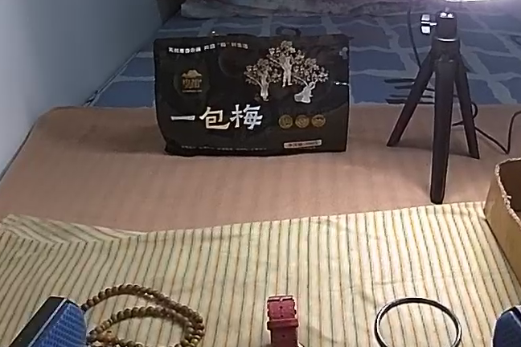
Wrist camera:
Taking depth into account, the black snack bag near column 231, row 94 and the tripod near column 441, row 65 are 24.5 centimeters apart.
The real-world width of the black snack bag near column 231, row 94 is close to 14.4 centimeters.
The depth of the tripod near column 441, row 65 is 50.8 centimeters.
